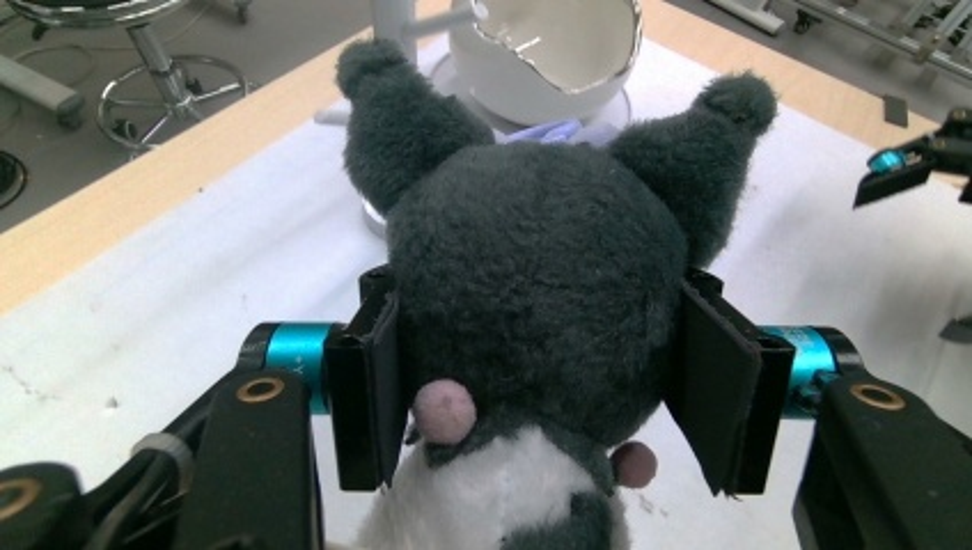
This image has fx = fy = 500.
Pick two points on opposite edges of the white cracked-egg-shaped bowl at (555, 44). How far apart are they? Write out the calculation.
Physical size ≈ 12.2 cm
Edges: (455, 63), (631, 63)
Size in the image = 631 − 455 = 176 px
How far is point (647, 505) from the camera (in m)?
0.26
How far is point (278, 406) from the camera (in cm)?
6.3
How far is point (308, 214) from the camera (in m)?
0.34
